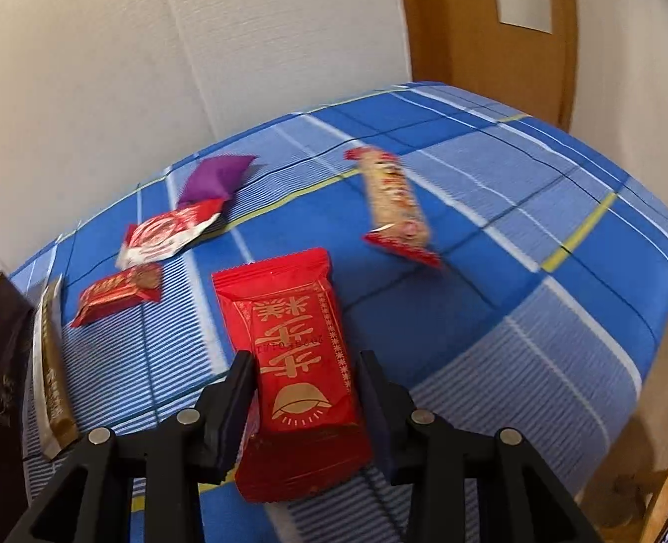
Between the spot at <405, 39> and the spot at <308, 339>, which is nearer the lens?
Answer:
spot at <308, 339>
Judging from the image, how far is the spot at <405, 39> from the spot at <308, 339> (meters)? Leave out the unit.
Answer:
0.532
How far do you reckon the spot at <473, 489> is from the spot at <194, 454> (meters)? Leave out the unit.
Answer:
0.100
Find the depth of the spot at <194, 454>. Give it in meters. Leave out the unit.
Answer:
0.062
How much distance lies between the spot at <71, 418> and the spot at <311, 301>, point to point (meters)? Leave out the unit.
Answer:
0.158
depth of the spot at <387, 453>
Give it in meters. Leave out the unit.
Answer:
0.070
